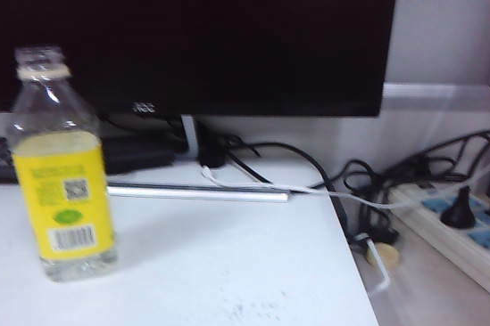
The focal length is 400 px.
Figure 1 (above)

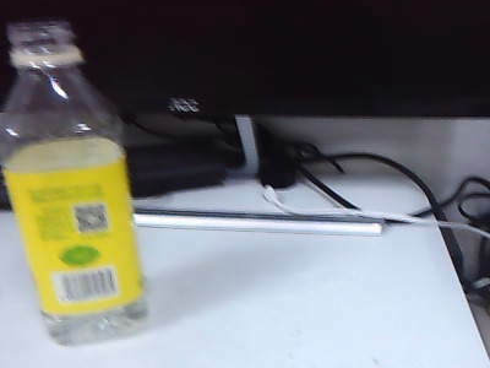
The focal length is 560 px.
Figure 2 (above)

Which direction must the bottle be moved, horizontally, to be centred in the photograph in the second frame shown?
Right.
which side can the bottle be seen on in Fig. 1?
Left.
